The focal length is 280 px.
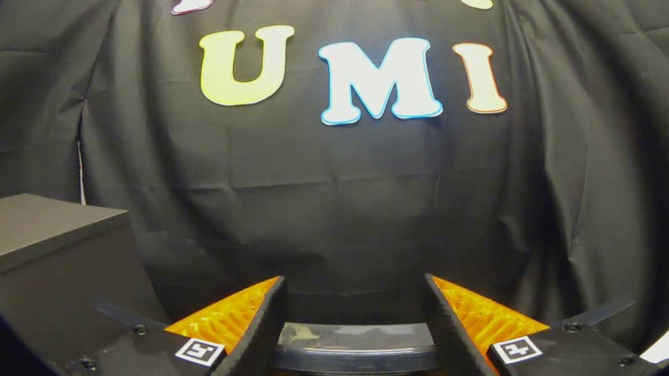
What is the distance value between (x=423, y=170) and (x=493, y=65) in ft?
1.681

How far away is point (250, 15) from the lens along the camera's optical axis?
754 millimetres

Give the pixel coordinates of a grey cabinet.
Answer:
(34, 246)

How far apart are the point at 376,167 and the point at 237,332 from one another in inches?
27.57

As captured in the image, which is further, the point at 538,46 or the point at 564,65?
the point at 538,46

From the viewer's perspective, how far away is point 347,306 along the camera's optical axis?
0.777 metres

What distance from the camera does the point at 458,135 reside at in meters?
0.762

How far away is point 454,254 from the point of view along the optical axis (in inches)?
30.72

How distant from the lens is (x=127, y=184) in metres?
0.721

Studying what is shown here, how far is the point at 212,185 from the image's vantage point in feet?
2.501

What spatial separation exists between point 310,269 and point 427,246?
345 mm

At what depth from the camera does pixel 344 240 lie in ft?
2.516

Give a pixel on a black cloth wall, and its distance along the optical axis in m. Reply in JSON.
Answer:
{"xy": [352, 195], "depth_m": 0.764}

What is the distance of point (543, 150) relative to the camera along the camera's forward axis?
668 millimetres

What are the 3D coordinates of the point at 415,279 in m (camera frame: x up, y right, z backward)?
(-0.319, 0.238, -0.776)

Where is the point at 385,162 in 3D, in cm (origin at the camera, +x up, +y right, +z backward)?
(8.1, 14.1, -75.8)

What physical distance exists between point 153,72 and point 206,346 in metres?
0.978
